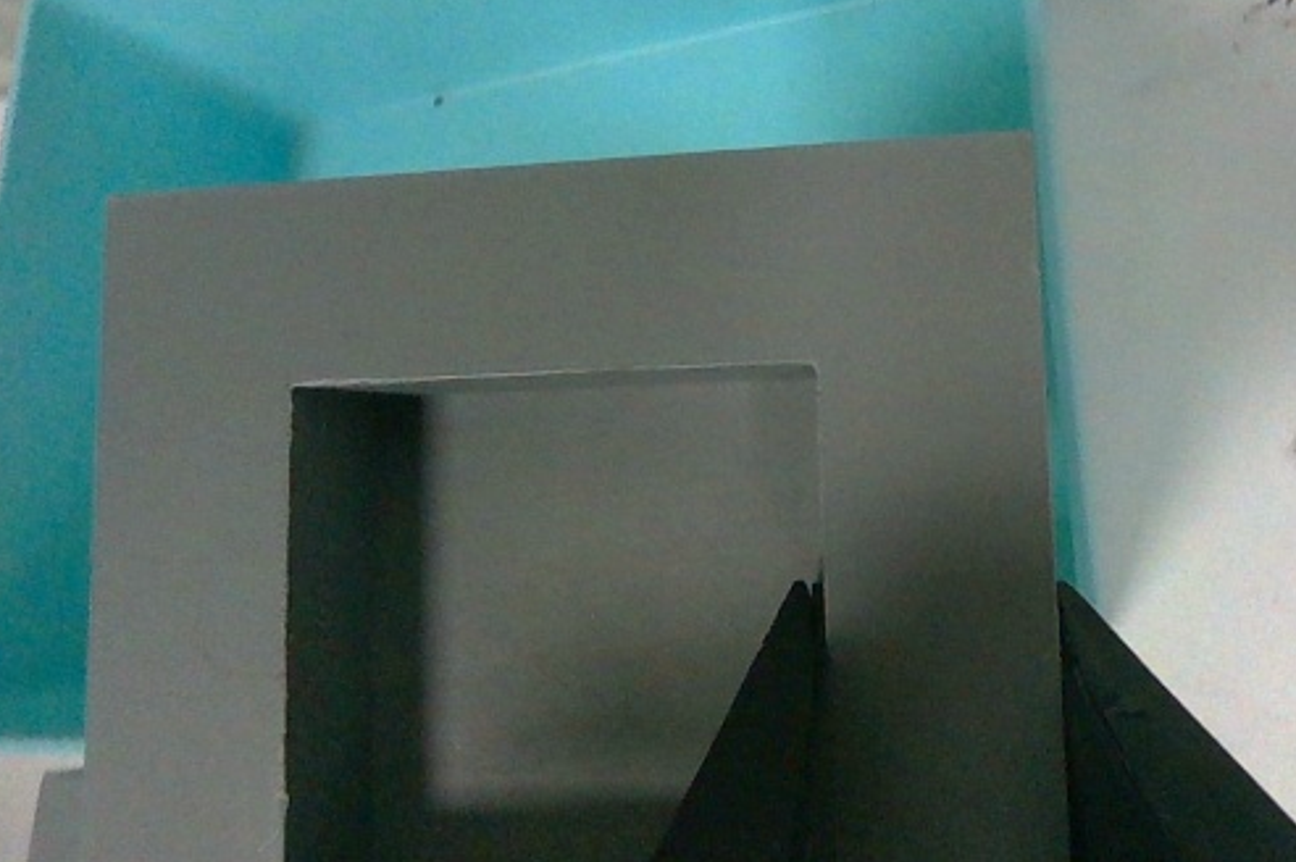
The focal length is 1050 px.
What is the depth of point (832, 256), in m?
0.092
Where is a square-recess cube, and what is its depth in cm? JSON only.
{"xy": [482, 453], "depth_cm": 11.0}
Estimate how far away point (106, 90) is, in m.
0.355
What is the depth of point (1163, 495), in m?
0.291
